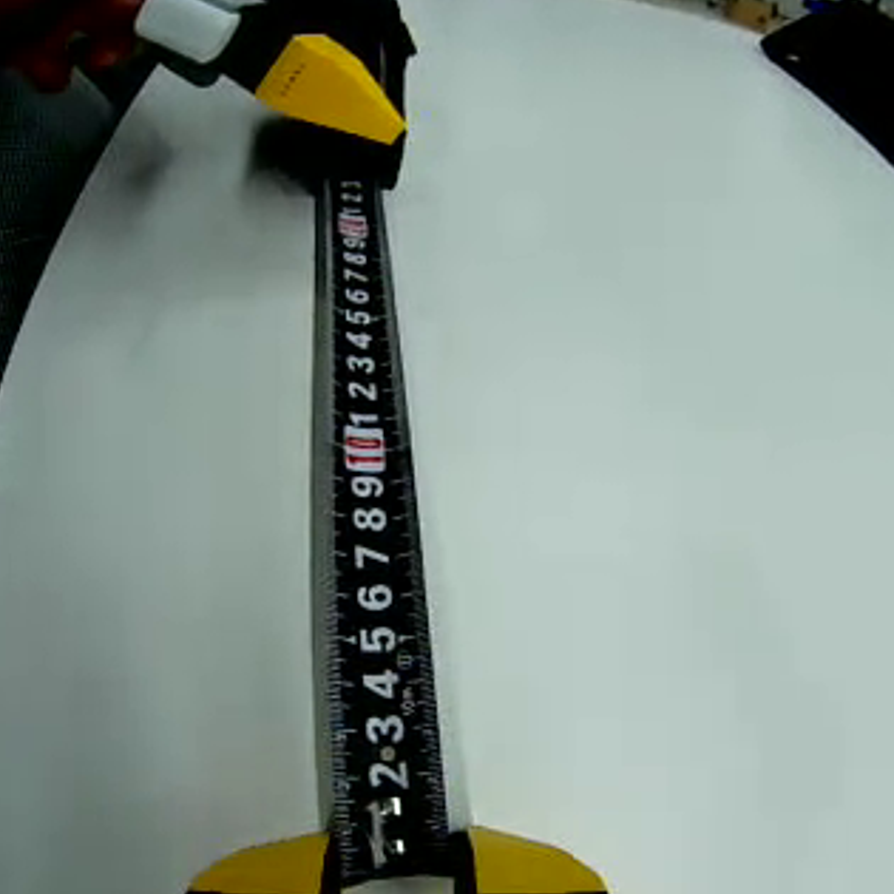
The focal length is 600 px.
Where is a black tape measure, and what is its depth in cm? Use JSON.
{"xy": [387, 801], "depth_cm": 11.1}
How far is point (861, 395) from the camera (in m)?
0.178
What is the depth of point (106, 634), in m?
0.144
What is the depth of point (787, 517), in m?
0.158
